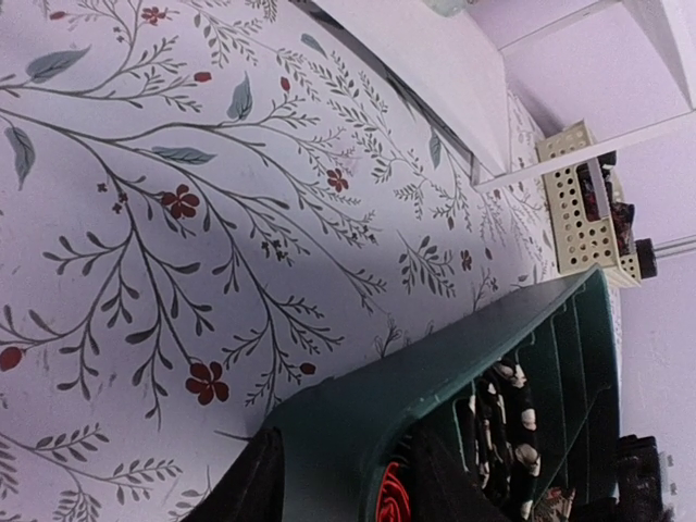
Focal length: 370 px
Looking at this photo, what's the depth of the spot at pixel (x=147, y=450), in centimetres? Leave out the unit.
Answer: 11.4
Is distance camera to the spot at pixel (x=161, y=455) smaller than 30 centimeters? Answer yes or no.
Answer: Yes
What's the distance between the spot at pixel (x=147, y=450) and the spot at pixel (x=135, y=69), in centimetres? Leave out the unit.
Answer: 16.5
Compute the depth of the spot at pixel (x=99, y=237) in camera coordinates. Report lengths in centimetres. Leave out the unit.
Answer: 12.1
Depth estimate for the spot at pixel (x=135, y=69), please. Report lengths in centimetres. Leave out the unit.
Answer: 13.9
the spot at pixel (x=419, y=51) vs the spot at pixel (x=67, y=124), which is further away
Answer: spot at pixel (x=419, y=51)
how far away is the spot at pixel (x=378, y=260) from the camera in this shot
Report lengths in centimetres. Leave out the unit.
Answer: 21.2
